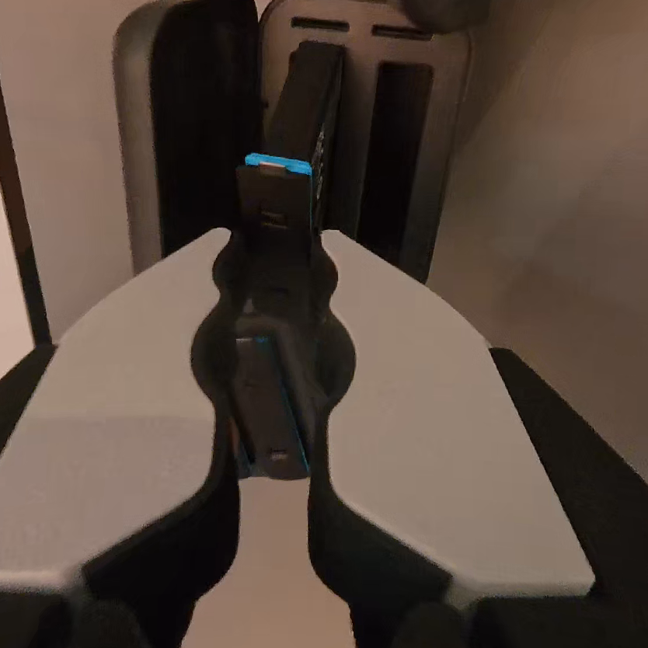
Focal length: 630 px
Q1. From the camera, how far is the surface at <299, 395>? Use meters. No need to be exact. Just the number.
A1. 0.19

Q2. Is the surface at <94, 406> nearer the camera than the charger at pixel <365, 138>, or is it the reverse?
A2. surface at <94, 406>

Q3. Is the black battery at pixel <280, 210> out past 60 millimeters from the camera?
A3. Yep.

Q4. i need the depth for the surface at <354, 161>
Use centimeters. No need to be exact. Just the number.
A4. 15

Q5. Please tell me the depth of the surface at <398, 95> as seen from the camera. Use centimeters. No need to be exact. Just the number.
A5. 14

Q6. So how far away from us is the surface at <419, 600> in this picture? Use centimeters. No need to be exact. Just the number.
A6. 7

